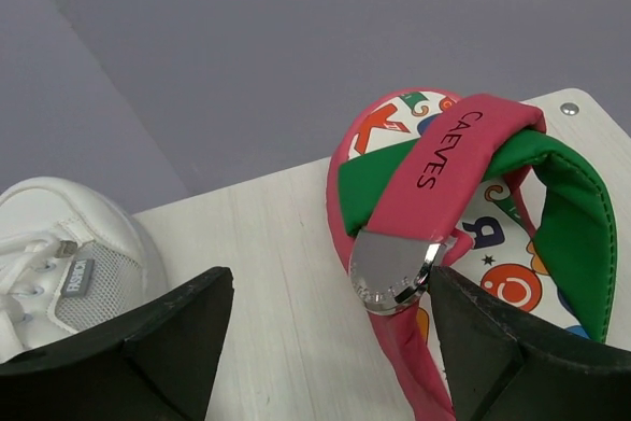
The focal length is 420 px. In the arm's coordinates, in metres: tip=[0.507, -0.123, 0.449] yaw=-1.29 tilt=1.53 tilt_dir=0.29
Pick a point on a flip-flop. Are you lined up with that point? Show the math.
Flip-flop: at (402, 187)
Going straight down, the gripper lands at: (350, 353)
Offset right in the picture ~ 0.029 m
Offset up in the picture ~ 0.047 m
Picture right, in the arm's axes = (cos(yaw), sin(yaw)) = (cos(-1.29), sin(-1.29)) = (0.277, -0.961)
Picture up, in the arm's axes = (-sin(yaw), cos(yaw)) = (0.961, 0.277)
Move = offset right * picture right + offset up * picture up = 0.029 * (0.277, -0.961) + 0.047 * (0.961, 0.277) = (0.053, -0.015) m
Goal = tip + move = (0.507, -0.123) + (0.053, -0.015) = (0.560, -0.138) m
Distance to move = sqrt(0.053**2 + (-0.015)**2) = 0.055 m
Lined up (within 0.02 m)? 0.055 >= 0.02, so no
